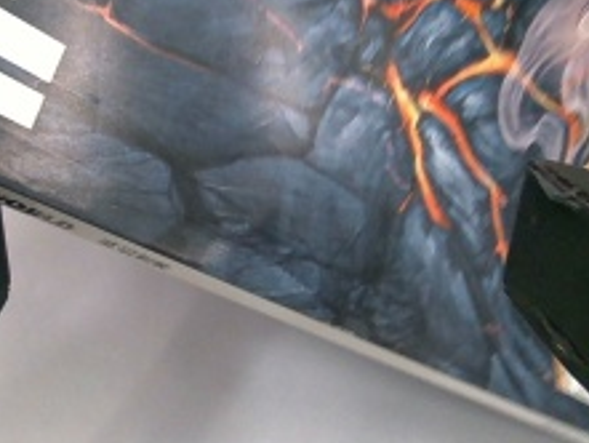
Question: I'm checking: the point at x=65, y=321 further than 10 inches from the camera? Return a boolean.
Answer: false

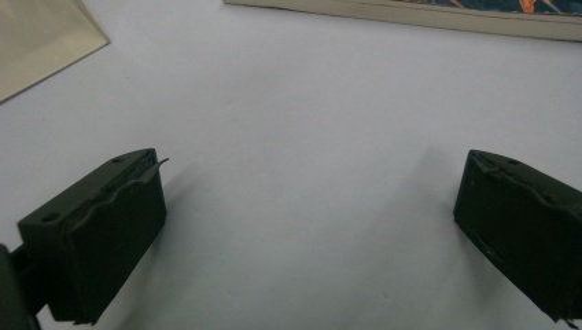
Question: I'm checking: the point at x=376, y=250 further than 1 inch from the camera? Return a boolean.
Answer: true

